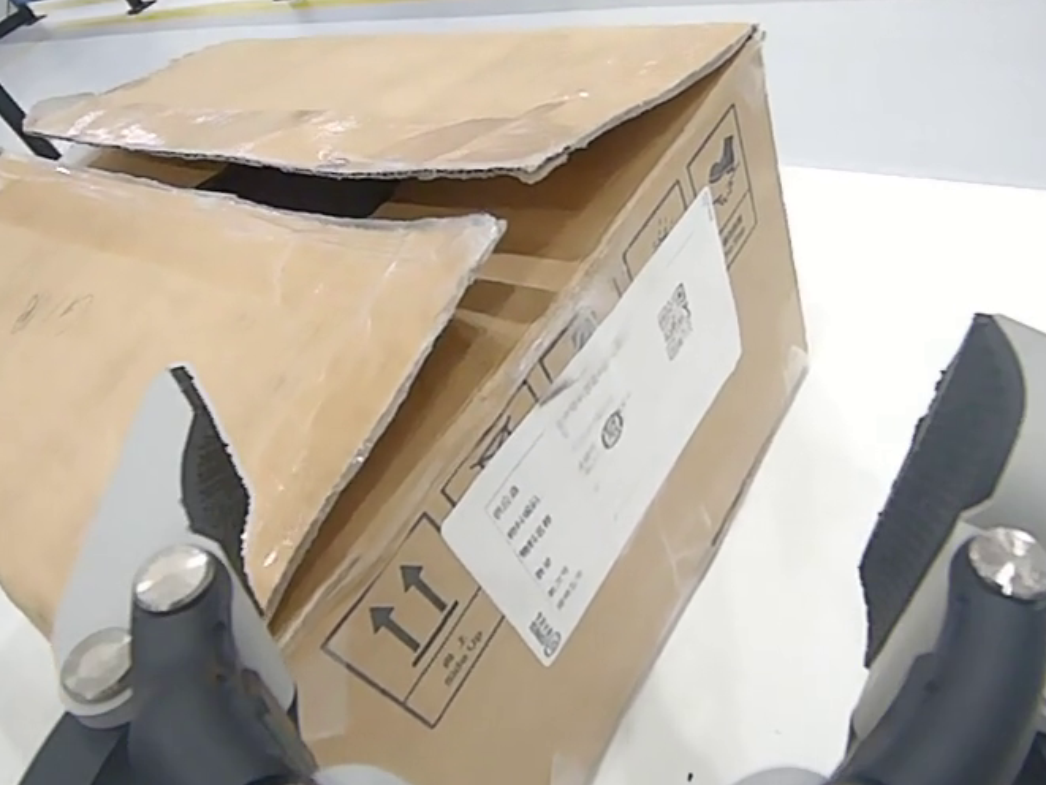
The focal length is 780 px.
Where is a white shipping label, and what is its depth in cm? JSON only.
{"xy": [559, 502], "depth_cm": 19.9}
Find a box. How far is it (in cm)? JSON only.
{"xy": [567, 258], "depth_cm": 19.1}
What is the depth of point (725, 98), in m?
0.224
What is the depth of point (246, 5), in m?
3.212
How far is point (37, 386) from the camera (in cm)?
20.7
